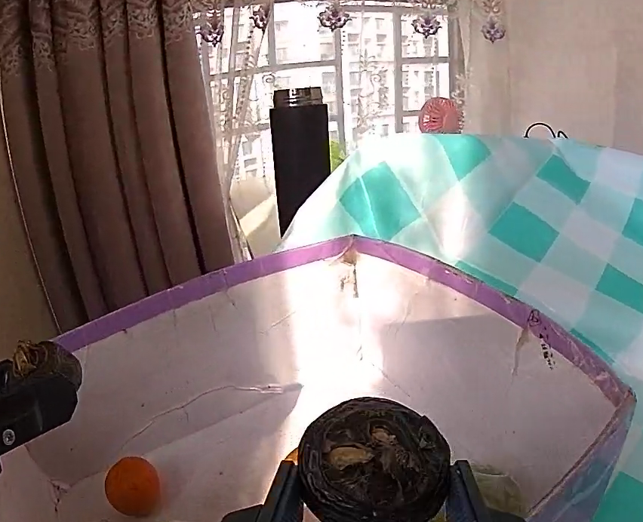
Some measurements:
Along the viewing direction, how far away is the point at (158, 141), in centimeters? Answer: Roughly 73.0 cm.
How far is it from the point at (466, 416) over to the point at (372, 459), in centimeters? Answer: Roughly 21.4 cm.
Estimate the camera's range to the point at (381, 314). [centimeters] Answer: Roughly 35.7 cm.
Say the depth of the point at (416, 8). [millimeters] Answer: Roughly 1039 mm.
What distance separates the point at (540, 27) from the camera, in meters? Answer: Roughly 0.896 m.
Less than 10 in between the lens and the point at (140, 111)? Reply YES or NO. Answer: NO.
